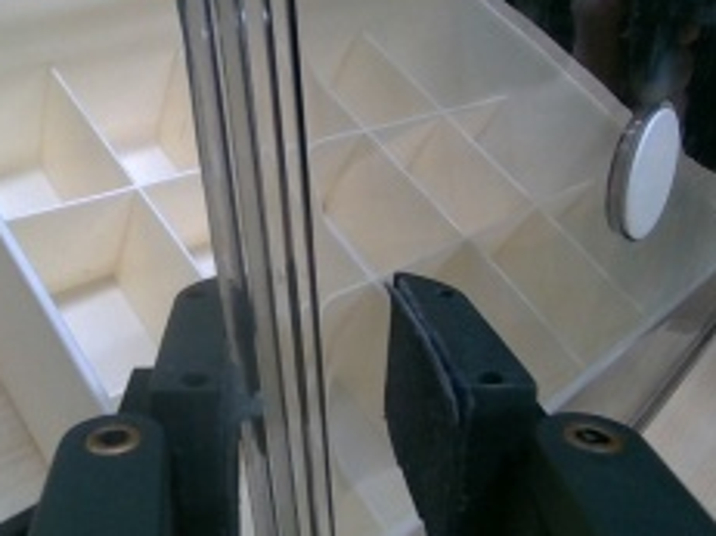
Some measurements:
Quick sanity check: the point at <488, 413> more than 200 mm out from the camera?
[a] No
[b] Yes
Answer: [a] No
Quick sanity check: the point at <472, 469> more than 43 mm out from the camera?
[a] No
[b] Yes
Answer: [b] Yes
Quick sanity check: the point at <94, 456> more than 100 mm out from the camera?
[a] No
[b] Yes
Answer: [a] No
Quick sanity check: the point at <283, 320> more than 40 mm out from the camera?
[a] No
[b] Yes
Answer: [b] Yes
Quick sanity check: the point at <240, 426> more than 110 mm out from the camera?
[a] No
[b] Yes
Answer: [a] No
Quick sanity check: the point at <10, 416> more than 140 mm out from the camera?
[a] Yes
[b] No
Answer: [a] Yes
